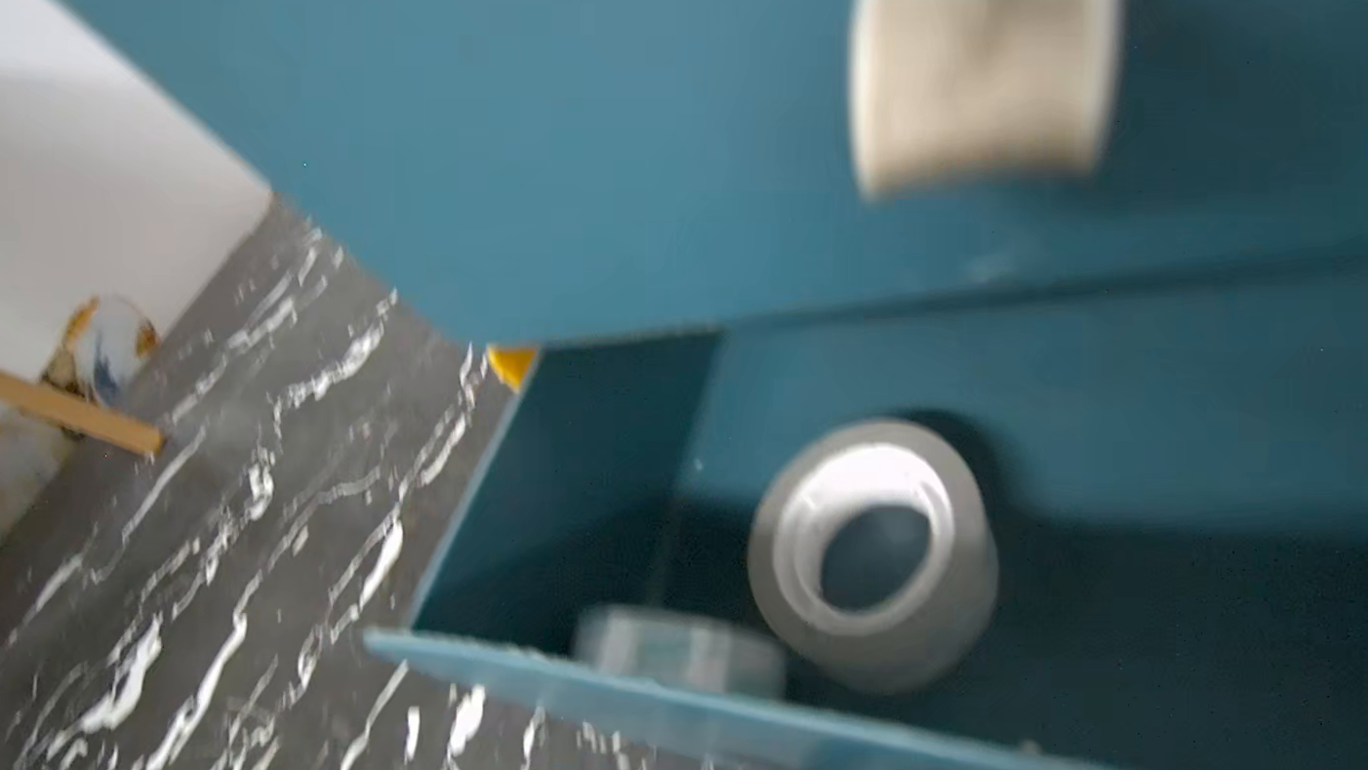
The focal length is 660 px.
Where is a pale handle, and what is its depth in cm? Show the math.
Pixel: (982, 35)
Edges: (850, 50), (1121, 17)
Span in pixels = sqrt((1121 - 850)^2 + (50 - 17)^2) = 273 px
Actual span ≈ 1.5 cm
Distance = focal length * actual span / span in pixels = 660 * 1.5 / 273 = 3.6 cm
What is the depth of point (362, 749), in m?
0.188
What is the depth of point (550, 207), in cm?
7.6
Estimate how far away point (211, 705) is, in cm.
22.6
